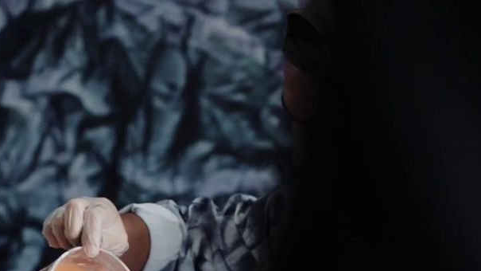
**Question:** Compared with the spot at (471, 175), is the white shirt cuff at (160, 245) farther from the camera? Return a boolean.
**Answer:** True

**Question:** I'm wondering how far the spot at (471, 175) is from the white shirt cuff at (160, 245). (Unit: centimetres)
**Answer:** 130.8

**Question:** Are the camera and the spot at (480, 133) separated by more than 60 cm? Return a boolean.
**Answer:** True

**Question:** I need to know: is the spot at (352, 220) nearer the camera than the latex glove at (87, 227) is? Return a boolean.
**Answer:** True

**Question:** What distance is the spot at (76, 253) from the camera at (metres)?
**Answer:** 2.173

